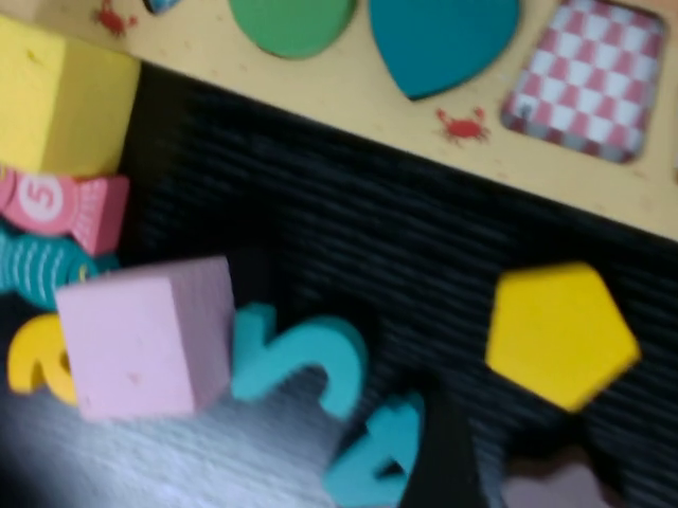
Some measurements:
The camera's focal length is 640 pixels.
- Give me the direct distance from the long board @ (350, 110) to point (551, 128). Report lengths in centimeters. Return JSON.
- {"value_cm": 4.3}
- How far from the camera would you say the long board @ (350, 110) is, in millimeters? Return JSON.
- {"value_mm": 143}
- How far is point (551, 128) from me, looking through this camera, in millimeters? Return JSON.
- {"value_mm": 136}
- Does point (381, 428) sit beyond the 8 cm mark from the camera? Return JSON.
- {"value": true}
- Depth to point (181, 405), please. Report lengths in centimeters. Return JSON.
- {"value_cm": 14.3}
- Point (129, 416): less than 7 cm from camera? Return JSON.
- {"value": false}
